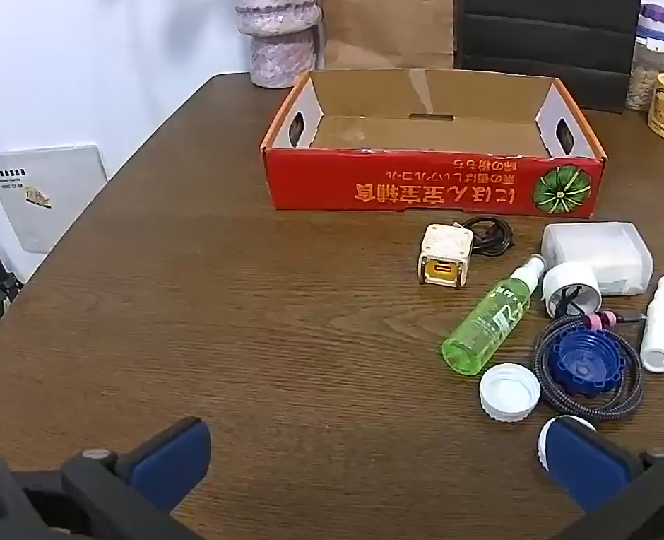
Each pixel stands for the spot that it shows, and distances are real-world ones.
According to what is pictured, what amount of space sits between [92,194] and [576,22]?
1087mm

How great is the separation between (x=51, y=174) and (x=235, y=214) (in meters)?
0.888

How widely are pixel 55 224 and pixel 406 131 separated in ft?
3.423

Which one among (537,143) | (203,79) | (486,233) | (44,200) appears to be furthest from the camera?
(44,200)

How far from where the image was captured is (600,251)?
15.35 inches

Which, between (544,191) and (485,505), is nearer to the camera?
(485,505)

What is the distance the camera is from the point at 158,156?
26.03 inches

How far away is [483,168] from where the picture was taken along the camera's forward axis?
1.533 feet

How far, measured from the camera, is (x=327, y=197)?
0.518 m

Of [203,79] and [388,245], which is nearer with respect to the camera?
[388,245]

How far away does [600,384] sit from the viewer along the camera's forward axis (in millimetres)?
319

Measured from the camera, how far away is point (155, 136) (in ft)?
2.339

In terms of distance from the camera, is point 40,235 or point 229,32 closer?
point 229,32

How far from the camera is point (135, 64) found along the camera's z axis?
94.5 cm

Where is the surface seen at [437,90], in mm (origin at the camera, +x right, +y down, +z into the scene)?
(134, -235, 652)

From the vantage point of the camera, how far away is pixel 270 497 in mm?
305

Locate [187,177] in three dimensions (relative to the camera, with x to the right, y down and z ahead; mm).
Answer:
(-174, -112, 611)

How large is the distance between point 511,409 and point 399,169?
25.2cm

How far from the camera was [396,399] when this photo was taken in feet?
1.157

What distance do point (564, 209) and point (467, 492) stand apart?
0.311m

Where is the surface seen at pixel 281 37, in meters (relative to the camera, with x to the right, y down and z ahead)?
(-0.082, -0.355, 0.752)

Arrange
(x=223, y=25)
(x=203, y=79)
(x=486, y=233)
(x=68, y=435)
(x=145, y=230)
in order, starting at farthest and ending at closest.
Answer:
(x=203, y=79) > (x=223, y=25) > (x=145, y=230) > (x=486, y=233) > (x=68, y=435)

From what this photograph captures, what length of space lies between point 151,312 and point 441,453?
0.887 feet
